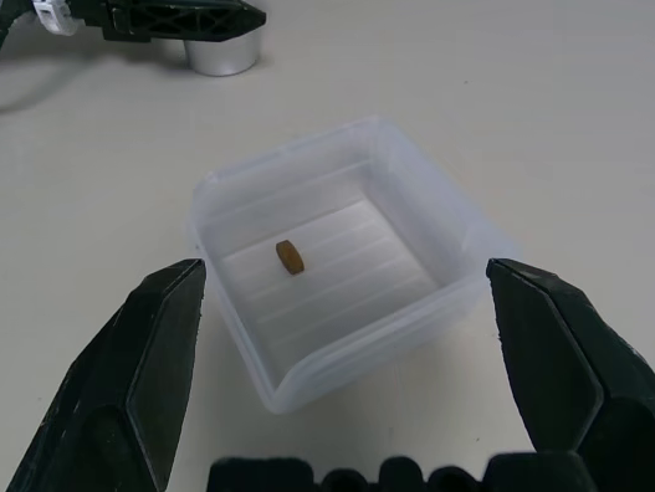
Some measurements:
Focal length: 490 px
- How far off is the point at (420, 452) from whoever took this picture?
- 6.6 inches.
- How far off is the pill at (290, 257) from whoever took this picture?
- 8.4 inches.
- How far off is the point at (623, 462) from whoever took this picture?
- 3.0 inches.
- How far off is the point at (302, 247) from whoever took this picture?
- 8.8 inches.
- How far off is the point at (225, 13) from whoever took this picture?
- 10.8 inches.
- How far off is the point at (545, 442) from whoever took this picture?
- 3.7 inches.
